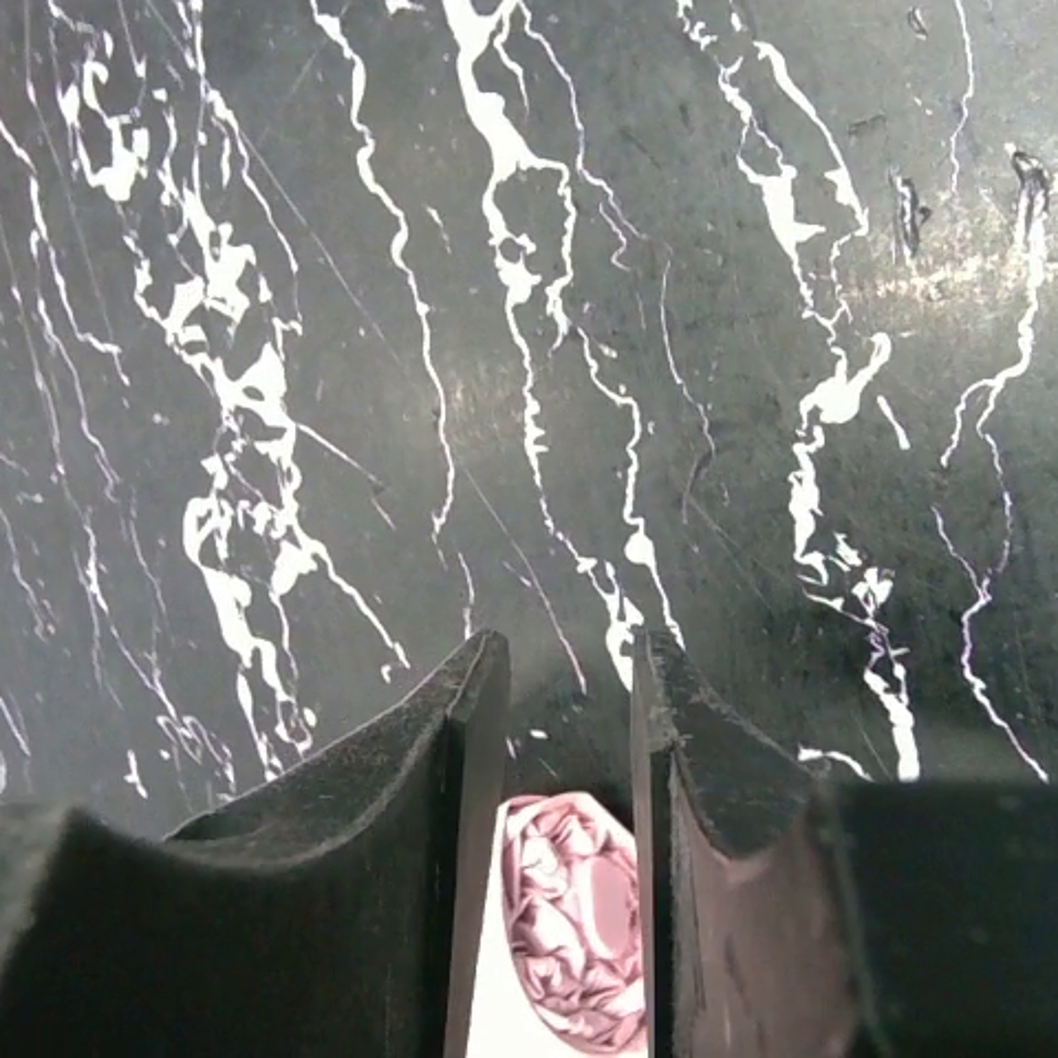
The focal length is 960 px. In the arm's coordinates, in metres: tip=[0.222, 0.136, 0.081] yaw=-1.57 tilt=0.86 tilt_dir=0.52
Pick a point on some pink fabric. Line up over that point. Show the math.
Pink fabric: pixel (569, 854)
Spot straight below the gripper: (734, 574)
Error right in the image ~ -0.039 m
Error up in the image ~ -0.072 m
Image right, in the arm's axes = (cos(yaw), sin(yaw)) = (cos(-1.57), sin(-1.57)) = (0.001, -1.000)
Image up, in the arm's axes = (-sin(yaw), cos(yaw)) = (1.000, 0.001)
Move = error right * image right + error up * image up = -0.039 * (0.001, -1.000) + (-0.072) * (1.000, 0.001) = (-0.072, 0.039) m
Target = tip + move = (0.222, 0.136) + (-0.072, 0.039) = (0.150, 0.175) m
Length of the move = sqrt((-0.072)**2 + 0.039**2) = 0.082 m
Lined up before the move (within 0.02 m)? 0.082 >= 0.02, so no
